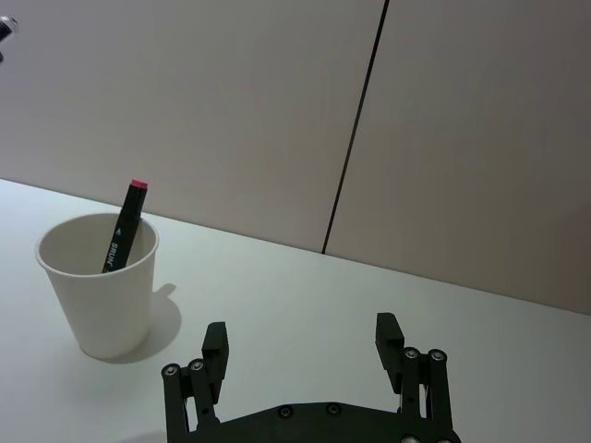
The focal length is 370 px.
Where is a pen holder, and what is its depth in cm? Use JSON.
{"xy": [100, 287], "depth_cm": 27.6}
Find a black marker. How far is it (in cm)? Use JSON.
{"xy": [122, 230], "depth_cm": 31.4}
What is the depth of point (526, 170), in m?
0.42
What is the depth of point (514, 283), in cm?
50.3
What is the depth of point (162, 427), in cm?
29.9
